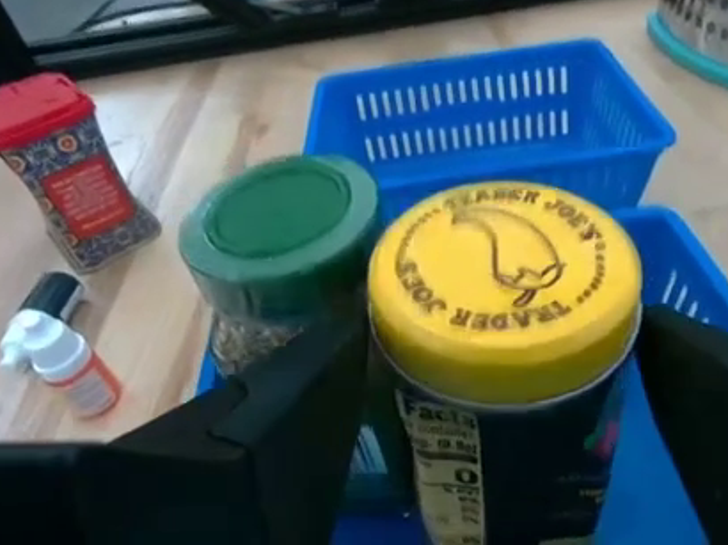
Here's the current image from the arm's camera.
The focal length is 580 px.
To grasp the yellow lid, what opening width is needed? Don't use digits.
five centimetres

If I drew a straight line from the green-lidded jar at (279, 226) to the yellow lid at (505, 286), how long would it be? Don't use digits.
five centimetres

